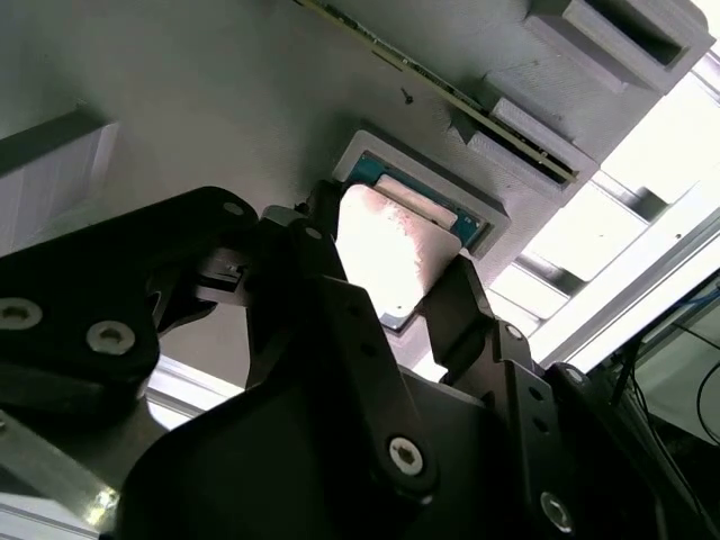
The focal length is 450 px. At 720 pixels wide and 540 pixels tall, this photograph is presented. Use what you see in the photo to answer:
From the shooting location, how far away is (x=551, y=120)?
13.7 cm

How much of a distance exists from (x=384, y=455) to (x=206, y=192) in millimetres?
78

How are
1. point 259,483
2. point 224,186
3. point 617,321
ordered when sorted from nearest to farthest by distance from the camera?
point 259,483, point 224,186, point 617,321

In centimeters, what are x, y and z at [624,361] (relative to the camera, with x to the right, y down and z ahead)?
(58.2, 20.8, 96.5)

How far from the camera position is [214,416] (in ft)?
0.218

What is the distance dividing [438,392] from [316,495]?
36mm

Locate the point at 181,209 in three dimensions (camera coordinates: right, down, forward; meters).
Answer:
(-0.040, -0.013, 0.100)

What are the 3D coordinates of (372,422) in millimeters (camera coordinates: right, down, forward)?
(2, 23, 67)

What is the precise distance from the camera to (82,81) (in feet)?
0.451

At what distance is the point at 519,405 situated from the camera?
0.288 feet

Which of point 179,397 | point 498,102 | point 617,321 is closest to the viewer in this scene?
point 498,102

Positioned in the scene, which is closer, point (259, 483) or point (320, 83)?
point (259, 483)

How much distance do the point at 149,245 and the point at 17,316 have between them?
0.092 ft

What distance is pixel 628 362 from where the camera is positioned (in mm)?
958

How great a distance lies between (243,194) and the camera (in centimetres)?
15.6

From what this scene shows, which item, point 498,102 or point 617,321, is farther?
point 617,321

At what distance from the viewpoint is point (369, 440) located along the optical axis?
6.4 centimetres

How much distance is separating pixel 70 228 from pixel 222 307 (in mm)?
63

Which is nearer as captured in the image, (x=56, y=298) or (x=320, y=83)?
(x=56, y=298)

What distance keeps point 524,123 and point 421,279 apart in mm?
63

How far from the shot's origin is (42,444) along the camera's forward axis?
5.8 centimetres

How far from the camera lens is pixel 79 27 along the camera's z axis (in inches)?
5.10

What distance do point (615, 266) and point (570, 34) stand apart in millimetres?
95
